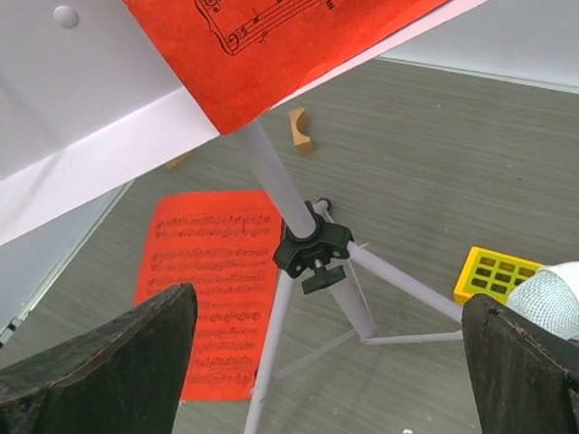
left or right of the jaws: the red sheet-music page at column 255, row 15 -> left
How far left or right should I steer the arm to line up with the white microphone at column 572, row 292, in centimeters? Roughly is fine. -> right 15
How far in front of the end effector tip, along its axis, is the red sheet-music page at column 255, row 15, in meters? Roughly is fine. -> 0.10
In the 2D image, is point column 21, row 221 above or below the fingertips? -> above
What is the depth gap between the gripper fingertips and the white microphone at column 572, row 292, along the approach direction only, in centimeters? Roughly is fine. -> 10
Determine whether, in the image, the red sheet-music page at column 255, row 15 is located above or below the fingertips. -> above
